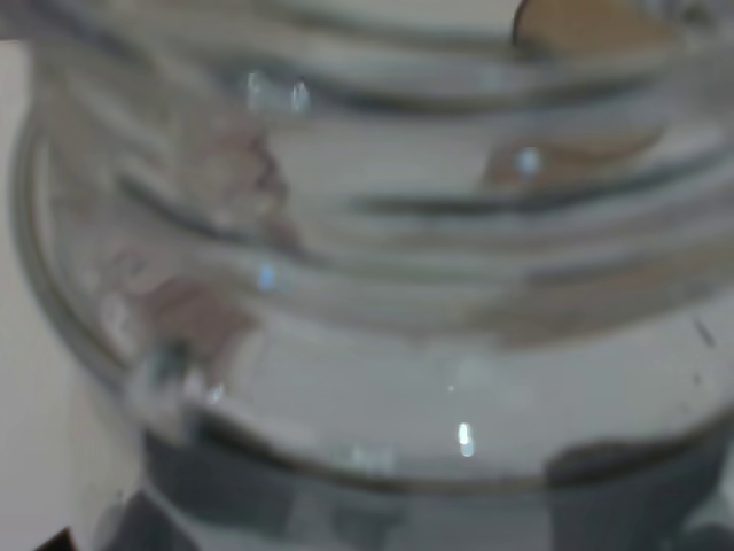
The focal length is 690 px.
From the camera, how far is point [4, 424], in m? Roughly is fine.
0.27 m
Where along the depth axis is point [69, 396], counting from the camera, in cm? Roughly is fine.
27 cm
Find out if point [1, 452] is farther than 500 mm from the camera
No
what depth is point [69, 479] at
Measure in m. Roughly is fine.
0.26 m
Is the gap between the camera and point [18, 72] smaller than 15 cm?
No
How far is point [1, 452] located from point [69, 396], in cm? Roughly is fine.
3 cm
